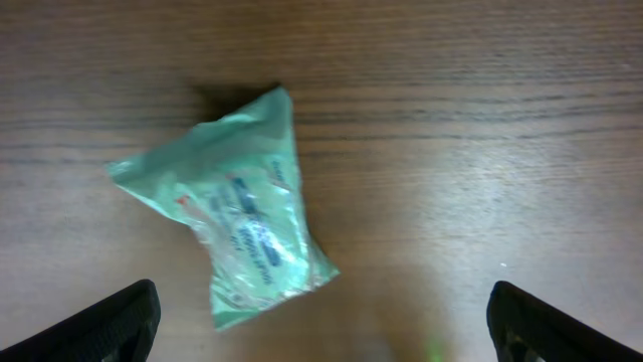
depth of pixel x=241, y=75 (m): 0.149
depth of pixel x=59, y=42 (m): 0.142
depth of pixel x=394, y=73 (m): 0.149
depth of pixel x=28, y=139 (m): 0.170
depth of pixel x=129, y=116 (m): 0.162
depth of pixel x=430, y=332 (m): 0.275
